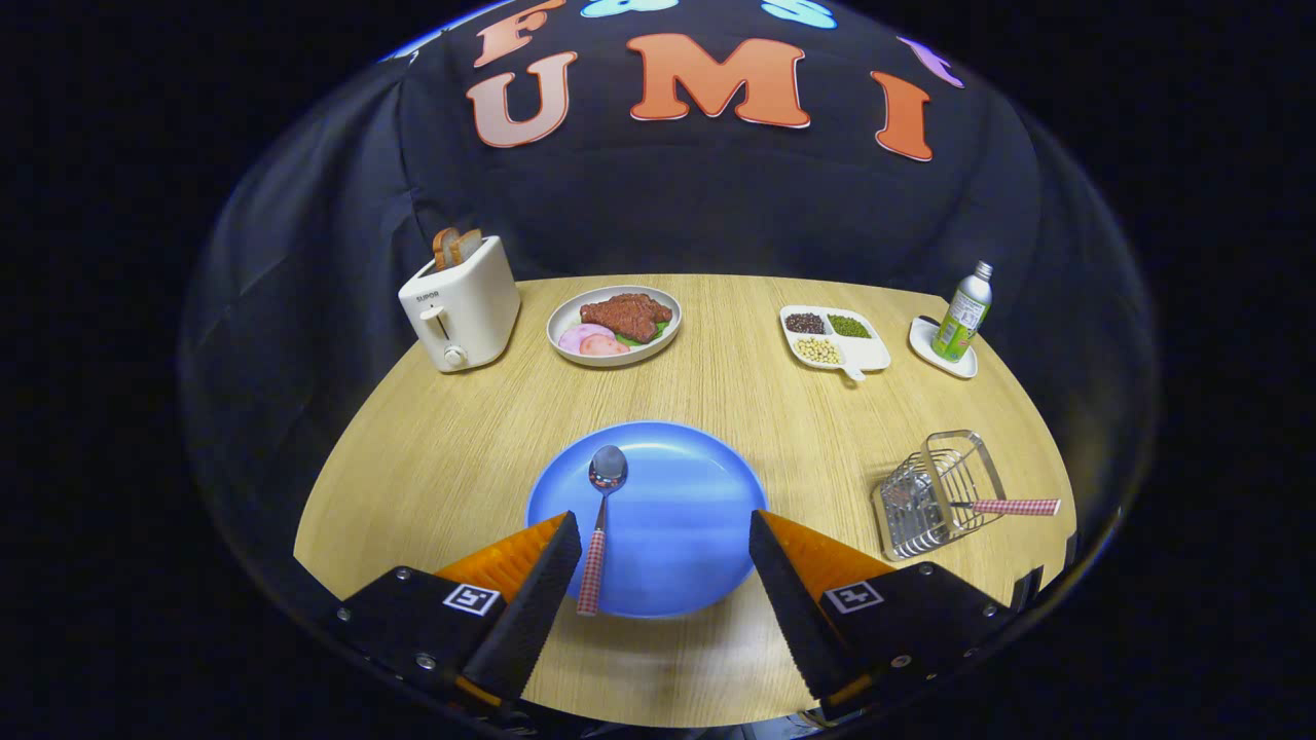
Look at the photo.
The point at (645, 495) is 0 cm above the tabletop.
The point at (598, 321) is 2 cm above the tabletop.
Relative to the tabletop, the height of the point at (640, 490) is 0 cm.
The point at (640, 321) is 3 cm above the tabletop.
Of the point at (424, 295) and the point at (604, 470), the point at (424, 295) is higher.
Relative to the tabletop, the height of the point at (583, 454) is 2 cm.
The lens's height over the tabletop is 29 cm.
